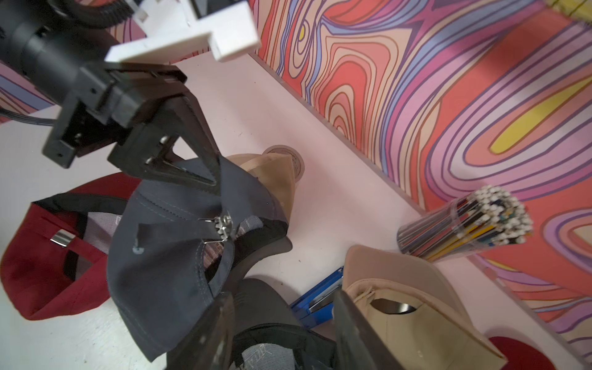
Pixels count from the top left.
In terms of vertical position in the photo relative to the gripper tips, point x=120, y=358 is further down.
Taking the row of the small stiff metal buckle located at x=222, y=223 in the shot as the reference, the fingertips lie below it.
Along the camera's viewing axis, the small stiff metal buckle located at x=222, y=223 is 16.8 cm out.
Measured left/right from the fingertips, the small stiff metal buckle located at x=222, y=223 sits 5.2 cm to the left.
